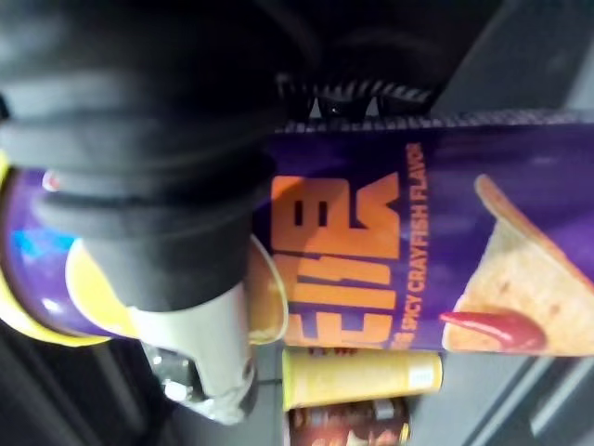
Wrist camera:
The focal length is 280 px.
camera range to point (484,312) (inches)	2.9
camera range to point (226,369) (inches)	2.8
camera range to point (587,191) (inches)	2.6
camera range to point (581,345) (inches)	3.0
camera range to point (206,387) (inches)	2.9
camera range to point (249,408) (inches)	3.3
